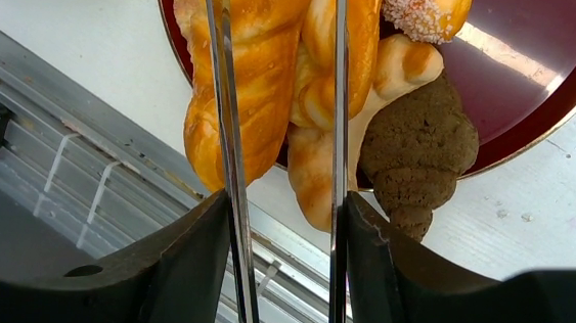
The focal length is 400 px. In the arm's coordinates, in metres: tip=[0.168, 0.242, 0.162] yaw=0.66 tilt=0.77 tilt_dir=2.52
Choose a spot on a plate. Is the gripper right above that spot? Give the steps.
Plate: pixel (545, 33)
Going straight down, the gripper lands at: (328, 167)
Offset right in the image ≈ 0.120 m
Offset up in the image ≈ 0.078 m
Image right, in the arm's axes = (cos(yaw), sin(yaw)) = (cos(0.66), sin(0.66)) = (0.790, 0.613)
Image up, in the arm's axes = (-sin(yaw), cos(yaw)) = (-0.613, 0.790)
Move = offset right × image right + offset up × image up = 0.120 × (0.790, 0.613) + 0.078 × (-0.613, 0.790) = (0.047, 0.135) m
New position = tip + move = (0.168, 0.242) + (0.047, 0.135) = (0.215, 0.377) m
Length of the move = √(0.047² + 0.135²) = 0.143 m
Lined up (within 0.02 m)? 0.143 ≥ 0.02, so no
